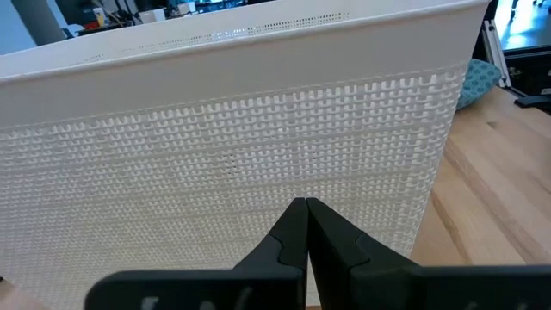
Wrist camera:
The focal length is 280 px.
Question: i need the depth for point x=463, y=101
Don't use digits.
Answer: forty-seven centimetres

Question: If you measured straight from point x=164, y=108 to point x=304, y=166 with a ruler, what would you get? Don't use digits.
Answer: seven centimetres

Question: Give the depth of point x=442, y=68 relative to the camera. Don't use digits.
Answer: twelve centimetres

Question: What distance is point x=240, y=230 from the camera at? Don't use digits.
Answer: eighteen centimetres

